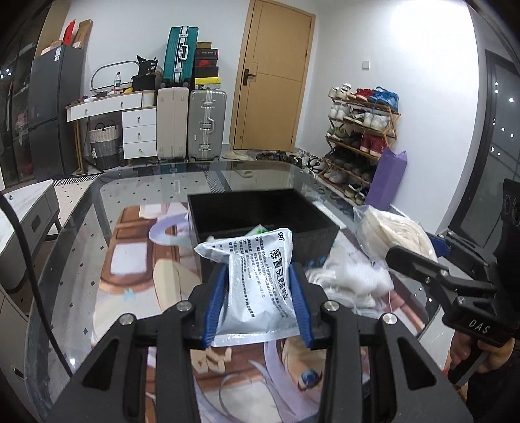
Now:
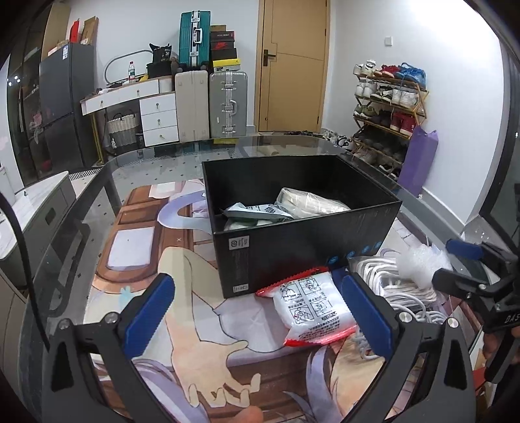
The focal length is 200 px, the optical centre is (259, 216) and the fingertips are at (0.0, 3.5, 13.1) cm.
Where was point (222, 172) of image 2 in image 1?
[204, 205]
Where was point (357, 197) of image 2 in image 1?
[307, 222]
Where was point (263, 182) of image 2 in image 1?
[236, 212]
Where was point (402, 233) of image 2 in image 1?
[349, 250]
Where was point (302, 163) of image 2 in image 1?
[265, 197]
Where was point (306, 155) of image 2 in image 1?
[270, 189]
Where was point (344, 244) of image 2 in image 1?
[293, 259]
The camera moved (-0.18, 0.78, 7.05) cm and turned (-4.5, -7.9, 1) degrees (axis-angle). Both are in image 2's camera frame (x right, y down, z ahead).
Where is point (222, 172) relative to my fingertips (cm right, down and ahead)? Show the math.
In image 1: (204, 205)
Lens distortion: too large to triangulate
Depth by eye ≈ 21.4 cm
Right of the camera ≈ -4.1 cm
Down from the camera ≈ -4.9 cm
From the fingertips = (right, down, depth) − fingertips = (-4.1, -4.9, 21.4) − (0.0, 3.5, 13.1) = (-4.1, -8.4, 8.3) cm
Between the fingers? no
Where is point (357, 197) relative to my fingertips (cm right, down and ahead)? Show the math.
In image 1: (307, 222)
Lens distortion: too large to triangulate
Depth by eye ≈ 21.9 cm
Right of the camera ≈ 11.8 cm
Down from the camera ≈ -2.3 cm
From the fingertips = (right, down, depth) − fingertips = (11.8, -2.3, 21.9) − (0.0, 3.5, 13.1) = (11.8, -5.8, 8.8) cm
Between the fingers? no
